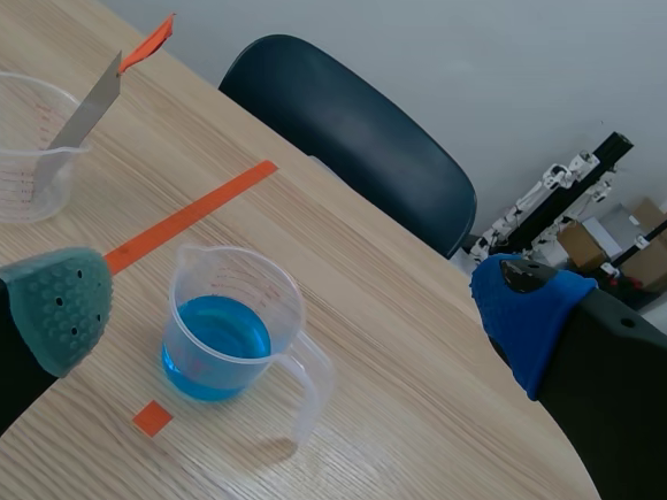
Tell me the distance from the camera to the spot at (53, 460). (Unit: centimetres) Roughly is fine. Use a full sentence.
Looking through the camera, the spot at (53, 460) is about 27cm away.
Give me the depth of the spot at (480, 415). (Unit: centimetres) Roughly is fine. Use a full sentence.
The spot at (480, 415) has a depth from the camera of 45cm.
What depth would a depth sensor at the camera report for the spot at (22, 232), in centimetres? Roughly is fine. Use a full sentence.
In camera coordinates, the spot at (22, 232) has a depth of 36cm.
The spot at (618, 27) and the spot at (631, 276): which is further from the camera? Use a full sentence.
Of the spot at (618, 27) and the spot at (631, 276), the one sitting further away is the spot at (631, 276).
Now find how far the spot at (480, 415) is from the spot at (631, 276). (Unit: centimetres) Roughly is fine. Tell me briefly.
Straight-line distance, the spot at (631, 276) to the spot at (480, 415): 210cm.
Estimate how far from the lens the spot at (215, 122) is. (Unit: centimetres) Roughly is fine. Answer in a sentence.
The distance from the camera to the spot at (215, 122) comes out to 57cm.
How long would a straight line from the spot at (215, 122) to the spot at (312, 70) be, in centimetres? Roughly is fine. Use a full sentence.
The straight-line distance between the spot at (215, 122) and the spot at (312, 70) is 19cm.
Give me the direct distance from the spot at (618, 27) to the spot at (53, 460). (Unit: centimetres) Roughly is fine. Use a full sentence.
The distance from the spot at (618, 27) to the spot at (53, 460) is 162cm.
